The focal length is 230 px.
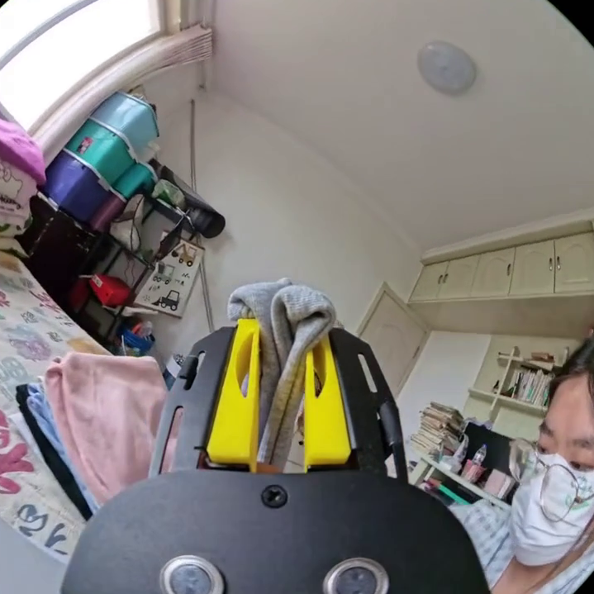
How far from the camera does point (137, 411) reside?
0.488 metres

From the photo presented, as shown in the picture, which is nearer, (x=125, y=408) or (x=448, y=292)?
(x=125, y=408)

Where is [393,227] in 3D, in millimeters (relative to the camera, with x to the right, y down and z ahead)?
(1473, -1062, 3311)

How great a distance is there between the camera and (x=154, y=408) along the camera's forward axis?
56.5 cm

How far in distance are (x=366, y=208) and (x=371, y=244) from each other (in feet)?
1.793

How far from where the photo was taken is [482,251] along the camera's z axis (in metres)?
2.434

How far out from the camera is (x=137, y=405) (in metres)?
0.505

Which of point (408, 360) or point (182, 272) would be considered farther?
point (408, 360)

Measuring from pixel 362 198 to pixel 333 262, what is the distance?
44.04 inches

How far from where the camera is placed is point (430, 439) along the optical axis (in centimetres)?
169.1

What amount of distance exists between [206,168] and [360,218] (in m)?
2.138

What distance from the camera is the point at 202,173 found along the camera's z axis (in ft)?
8.147

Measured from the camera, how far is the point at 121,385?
1.658ft

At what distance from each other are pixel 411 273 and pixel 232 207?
272.0 centimetres

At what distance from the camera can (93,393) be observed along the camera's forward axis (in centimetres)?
41.5

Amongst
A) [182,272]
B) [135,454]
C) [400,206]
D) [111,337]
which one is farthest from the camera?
[400,206]

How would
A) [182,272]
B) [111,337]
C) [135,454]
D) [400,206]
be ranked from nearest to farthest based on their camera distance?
1. [135,454]
2. [111,337]
3. [182,272]
4. [400,206]

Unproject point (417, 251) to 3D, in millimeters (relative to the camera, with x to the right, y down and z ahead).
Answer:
(1934, -744, 3438)

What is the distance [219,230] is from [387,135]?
2.139m

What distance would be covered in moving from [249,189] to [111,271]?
1.891m

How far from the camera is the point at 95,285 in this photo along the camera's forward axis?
162.0 centimetres

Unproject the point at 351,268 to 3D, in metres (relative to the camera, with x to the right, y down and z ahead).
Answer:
(0.722, -0.384, 3.024)

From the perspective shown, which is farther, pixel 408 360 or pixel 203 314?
pixel 408 360
